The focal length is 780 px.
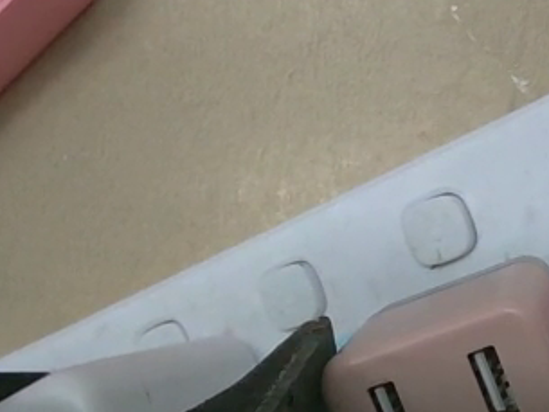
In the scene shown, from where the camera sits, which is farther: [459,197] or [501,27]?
[501,27]

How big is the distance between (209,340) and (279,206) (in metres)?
0.051

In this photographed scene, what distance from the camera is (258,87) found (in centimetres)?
23.8

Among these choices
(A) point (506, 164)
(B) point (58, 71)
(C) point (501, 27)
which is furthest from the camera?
(B) point (58, 71)

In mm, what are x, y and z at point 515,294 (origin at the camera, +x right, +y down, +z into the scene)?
(40, 15, 126)

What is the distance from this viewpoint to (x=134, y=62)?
0.262 meters

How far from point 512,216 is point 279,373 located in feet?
0.230

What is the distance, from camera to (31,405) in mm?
159

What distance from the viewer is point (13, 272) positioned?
287 mm

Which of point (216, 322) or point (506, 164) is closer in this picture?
point (506, 164)

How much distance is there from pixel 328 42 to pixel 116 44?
0.248 ft

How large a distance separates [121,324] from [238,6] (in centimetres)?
9.7

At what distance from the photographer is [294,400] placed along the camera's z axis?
0.355ft

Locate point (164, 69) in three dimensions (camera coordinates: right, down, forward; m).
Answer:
(-0.032, -0.042, 0.256)

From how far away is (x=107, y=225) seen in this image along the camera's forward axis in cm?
26.7

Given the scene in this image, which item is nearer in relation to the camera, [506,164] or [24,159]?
[506,164]

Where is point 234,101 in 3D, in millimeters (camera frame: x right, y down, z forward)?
(-10, -31, 242)

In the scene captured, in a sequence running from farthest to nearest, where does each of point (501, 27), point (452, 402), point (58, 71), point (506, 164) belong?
point (58, 71) → point (501, 27) → point (506, 164) → point (452, 402)

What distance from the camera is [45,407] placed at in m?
0.157

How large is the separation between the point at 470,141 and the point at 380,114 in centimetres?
4.9

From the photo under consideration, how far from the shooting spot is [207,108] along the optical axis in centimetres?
24.7

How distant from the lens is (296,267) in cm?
19.5

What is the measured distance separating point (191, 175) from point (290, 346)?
121mm
